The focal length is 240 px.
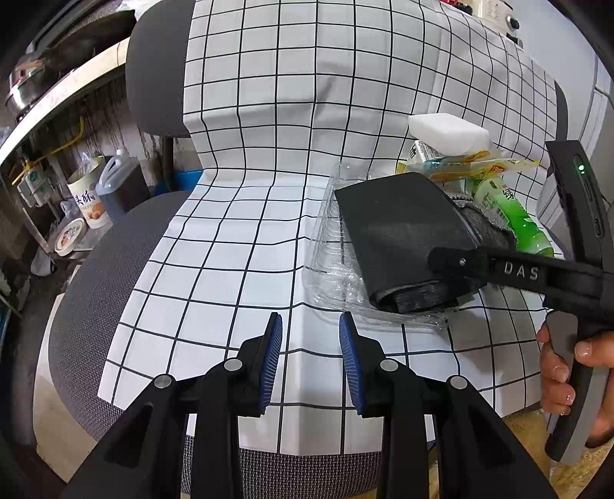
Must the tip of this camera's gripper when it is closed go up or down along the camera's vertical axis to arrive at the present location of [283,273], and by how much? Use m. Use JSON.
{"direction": "up", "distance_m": 0.024}

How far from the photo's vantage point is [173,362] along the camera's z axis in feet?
0.502

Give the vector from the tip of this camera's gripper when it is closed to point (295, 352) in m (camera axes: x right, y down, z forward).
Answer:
(-0.010, 0.030, 0.029)

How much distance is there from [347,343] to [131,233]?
0.974ft

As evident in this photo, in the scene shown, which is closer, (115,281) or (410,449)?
(410,449)

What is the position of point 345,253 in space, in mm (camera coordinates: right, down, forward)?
(35, -8, 230)

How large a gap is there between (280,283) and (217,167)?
0.781ft

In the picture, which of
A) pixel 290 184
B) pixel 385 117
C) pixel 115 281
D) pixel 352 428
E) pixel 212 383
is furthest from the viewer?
pixel 290 184

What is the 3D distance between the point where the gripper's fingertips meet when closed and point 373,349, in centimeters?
5.1

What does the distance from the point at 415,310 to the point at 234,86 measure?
313 millimetres

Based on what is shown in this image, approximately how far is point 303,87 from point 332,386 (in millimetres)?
308

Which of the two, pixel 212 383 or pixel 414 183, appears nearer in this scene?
pixel 212 383

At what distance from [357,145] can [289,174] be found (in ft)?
0.363

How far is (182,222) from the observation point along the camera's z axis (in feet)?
0.864

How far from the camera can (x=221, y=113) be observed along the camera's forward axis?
24.1cm

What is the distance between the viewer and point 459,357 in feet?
0.511

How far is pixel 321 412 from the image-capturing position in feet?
0.439

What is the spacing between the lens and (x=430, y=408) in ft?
0.199

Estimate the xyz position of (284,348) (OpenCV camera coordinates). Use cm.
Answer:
(-1.8, 6.4, 16.7)

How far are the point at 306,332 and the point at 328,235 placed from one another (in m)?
0.113

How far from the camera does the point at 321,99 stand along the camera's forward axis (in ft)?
0.795

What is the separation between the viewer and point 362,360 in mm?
80

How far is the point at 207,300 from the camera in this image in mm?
195

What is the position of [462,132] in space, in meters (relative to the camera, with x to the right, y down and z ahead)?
(0.172, -0.145, 0.195)

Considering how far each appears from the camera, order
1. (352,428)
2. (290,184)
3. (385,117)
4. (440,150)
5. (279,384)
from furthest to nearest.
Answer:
(290,184) > (385,117) > (440,150) > (279,384) > (352,428)

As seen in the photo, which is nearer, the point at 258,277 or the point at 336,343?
the point at 336,343

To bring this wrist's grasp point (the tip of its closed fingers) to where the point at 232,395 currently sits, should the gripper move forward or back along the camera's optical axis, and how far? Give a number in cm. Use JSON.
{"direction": "back", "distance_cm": 6.9}
